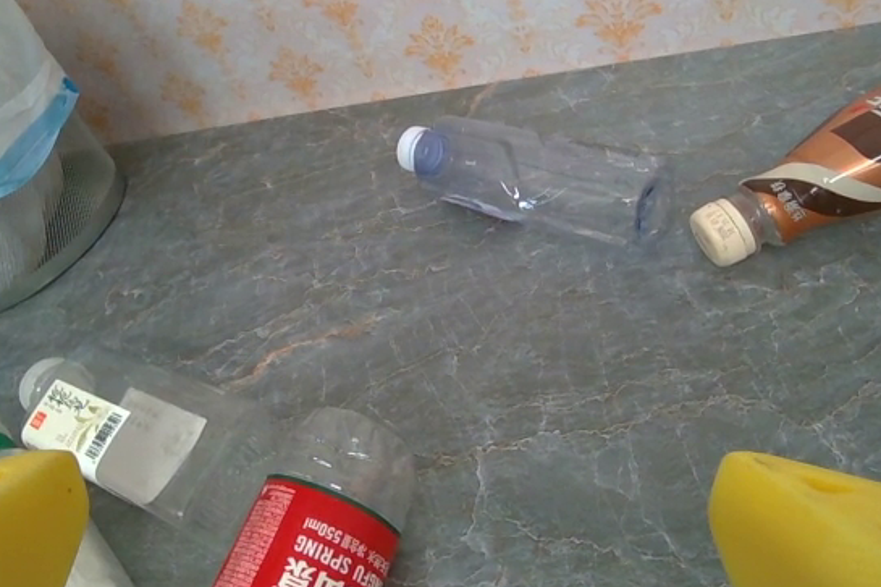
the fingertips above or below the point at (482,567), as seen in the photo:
above
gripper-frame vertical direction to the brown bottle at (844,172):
down
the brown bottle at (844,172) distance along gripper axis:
8.2in
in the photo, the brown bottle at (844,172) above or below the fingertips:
above
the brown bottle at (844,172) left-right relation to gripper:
right
